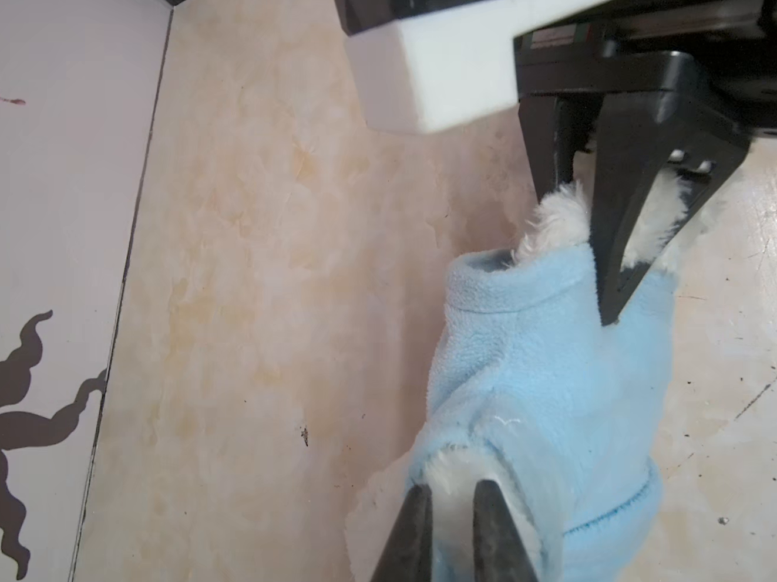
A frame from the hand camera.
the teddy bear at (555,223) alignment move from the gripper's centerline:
0.040m right and 0.043m up
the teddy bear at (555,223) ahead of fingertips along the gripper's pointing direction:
0.073m
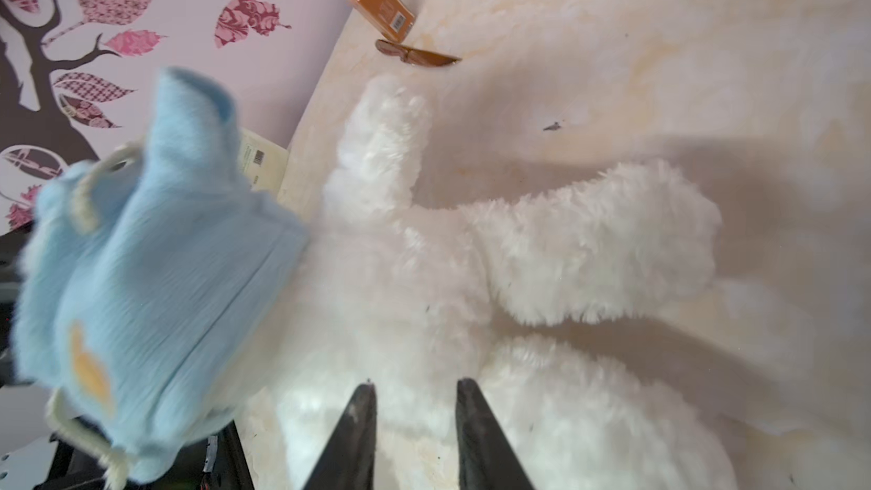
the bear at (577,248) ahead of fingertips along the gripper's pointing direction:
0.065m
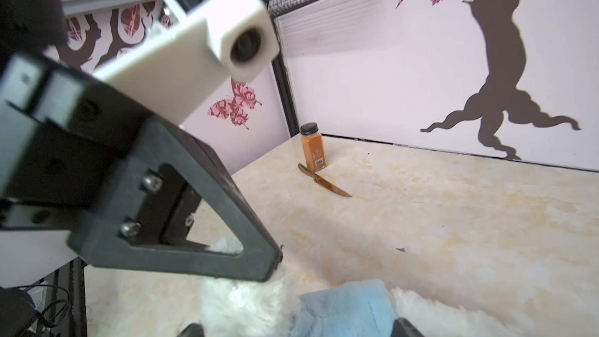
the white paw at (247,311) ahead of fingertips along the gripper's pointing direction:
0.010m
